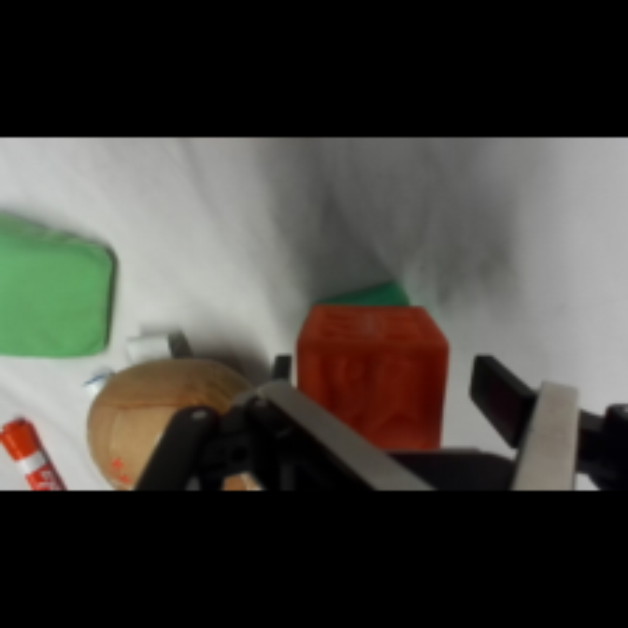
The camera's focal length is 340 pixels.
Q: What's the length of the vector from the pale green flat block at (54, 284) to the spot at (385, 270)?
Options: 9 centimetres | 4 centimetres | 42 centimetres | 20 centimetres
A: 20 centimetres
Q: When you look at this picture and think about how far things are from the camera, which would you say is nearer, the pale green flat block at (54, 284) or the thin red stick at (26, 452)?
Options: the pale green flat block | the thin red stick
A: the pale green flat block
Q: Is the distance from the camera to the spot at (606, 444) smaller than the distance from the camera to the green cube at (368, 295)?
Options: Yes | No
A: Yes
Q: From where this photo was taken, how far away is the desk at (534, 239)?
Options: 20 centimetres | 33 centimetres
A: 20 centimetres
Q: The spot at (503, 329): how much farther than the spot at (365, 472)?
Options: 30 centimetres | 3 centimetres | 14 centimetres | 6 centimetres
A: 14 centimetres
Q: Which of the spot at (528, 164) and the spot at (119, 368) is the camera farther from?
Options: the spot at (119, 368) | the spot at (528, 164)
A: the spot at (119, 368)
Q: Are the camera and the spot at (180, 180) separated by more than 8.9 centimetres?
Options: No | Yes
A: Yes
Q: What distance is there between the spot at (365, 472) and the thin red stick at (26, 452)?
Options: 20 centimetres | 46 centimetres | 13 centimetres | 31 centimetres
A: 31 centimetres
